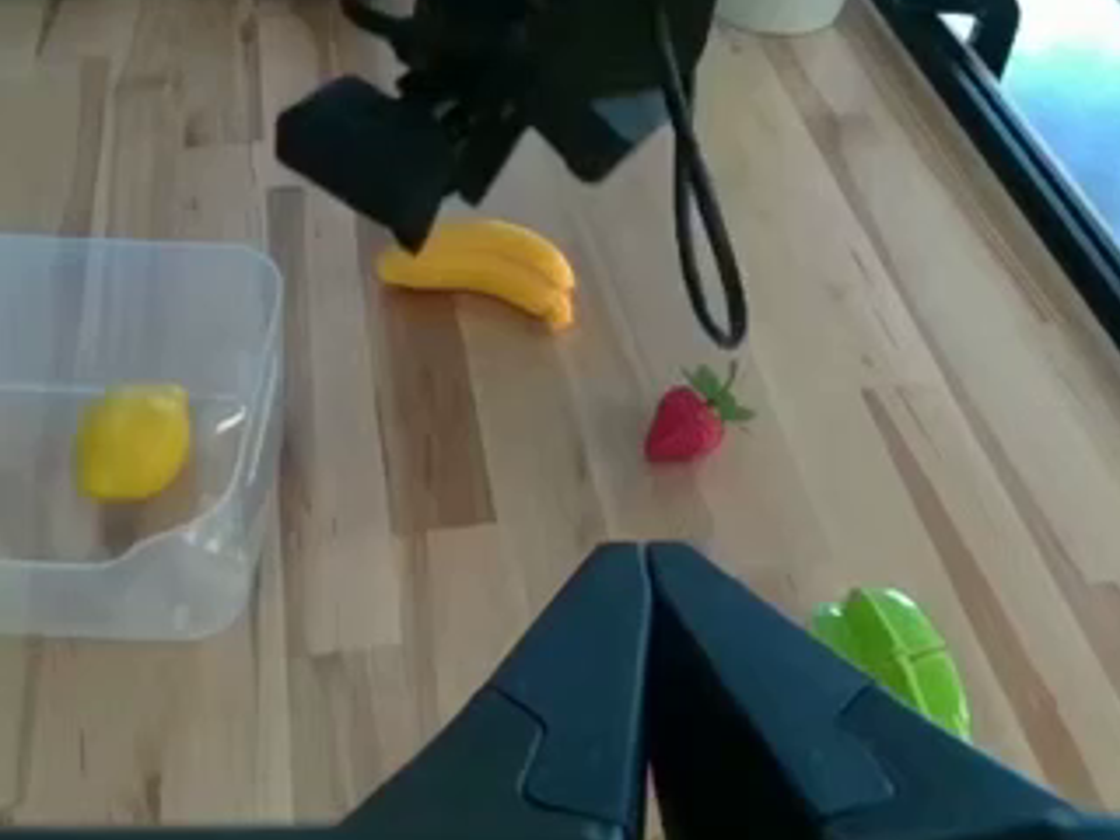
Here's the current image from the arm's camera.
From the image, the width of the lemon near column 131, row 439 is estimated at 43 millimetres.
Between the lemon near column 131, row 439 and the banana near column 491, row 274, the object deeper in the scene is the banana.
